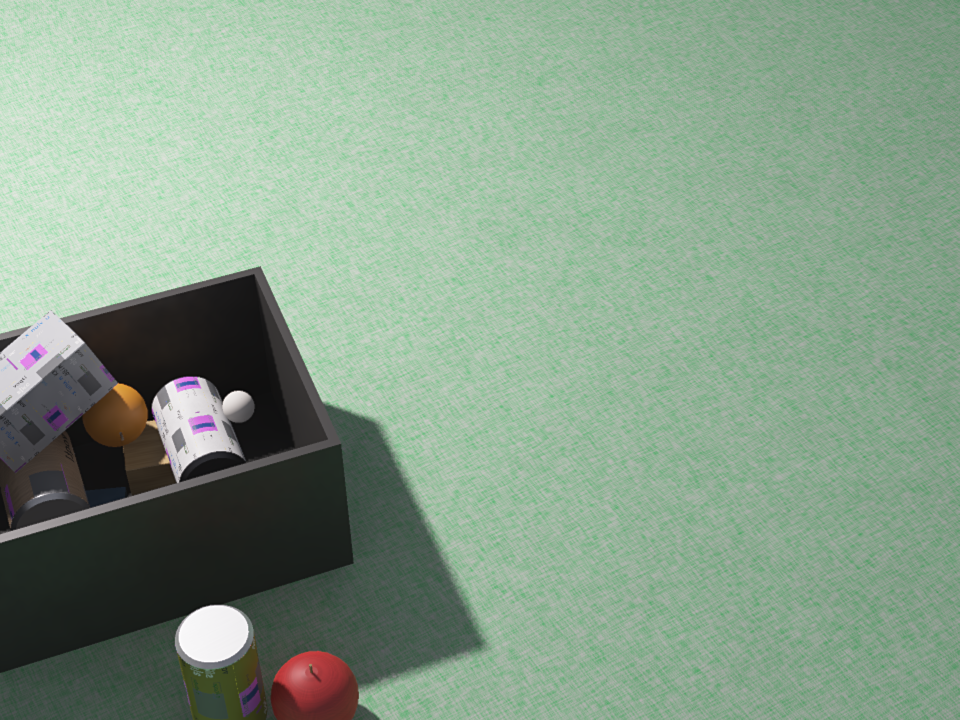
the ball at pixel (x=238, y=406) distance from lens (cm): 157
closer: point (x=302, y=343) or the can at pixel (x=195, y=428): can at pixel (x=195, y=428)
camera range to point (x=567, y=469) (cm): 169
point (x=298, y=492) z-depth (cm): 151
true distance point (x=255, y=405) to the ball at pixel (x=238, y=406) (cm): 19
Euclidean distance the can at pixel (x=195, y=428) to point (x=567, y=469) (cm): 38
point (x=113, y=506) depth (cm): 144
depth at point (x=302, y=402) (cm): 158
